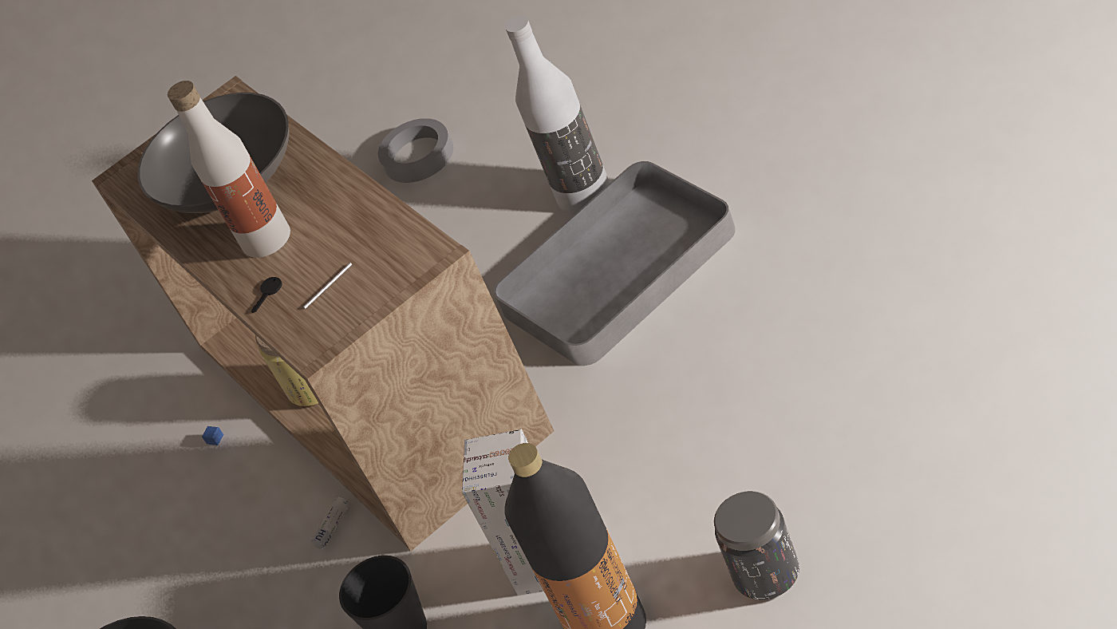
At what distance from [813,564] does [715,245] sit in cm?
50.5

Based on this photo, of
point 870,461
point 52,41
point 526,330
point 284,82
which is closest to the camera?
point 870,461

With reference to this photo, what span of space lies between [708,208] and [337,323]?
2.013ft

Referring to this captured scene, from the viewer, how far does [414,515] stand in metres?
2.210

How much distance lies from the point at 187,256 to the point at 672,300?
1.974ft

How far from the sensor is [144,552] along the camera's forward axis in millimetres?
2358

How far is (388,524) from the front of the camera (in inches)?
88.66

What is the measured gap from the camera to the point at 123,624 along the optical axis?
217.0 cm

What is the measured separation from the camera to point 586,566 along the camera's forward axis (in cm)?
193.9

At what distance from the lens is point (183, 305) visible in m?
2.510

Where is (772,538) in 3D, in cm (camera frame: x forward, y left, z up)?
(198.5, -22.3, -23.3)

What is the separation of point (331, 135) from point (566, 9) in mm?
398

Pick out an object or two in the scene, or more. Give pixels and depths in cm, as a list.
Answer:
- block [212, 435]: 243.5 cm

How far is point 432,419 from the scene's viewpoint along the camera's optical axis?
215.5cm

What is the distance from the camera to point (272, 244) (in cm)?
215.5

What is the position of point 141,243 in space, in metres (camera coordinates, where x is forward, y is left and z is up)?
(2.424, 0.531, 0.090)

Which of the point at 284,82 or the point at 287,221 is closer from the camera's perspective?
the point at 287,221

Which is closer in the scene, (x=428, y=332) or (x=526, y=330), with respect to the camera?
(x=428, y=332)
